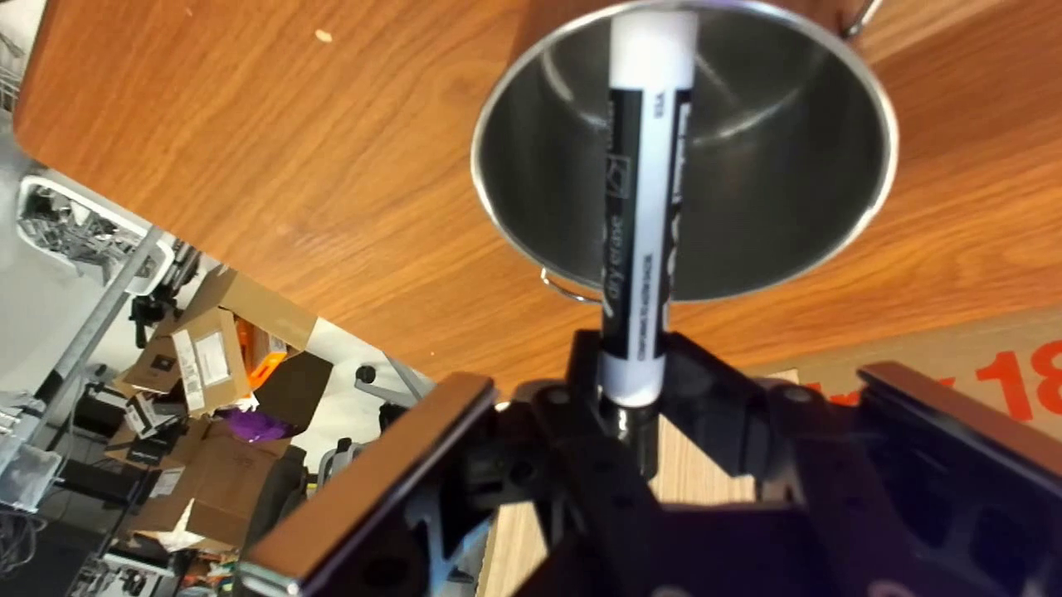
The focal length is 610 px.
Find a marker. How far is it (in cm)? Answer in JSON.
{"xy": [654, 34], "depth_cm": 11.9}
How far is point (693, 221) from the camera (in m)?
0.200
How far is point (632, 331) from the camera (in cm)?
14.3
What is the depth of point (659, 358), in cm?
14.8
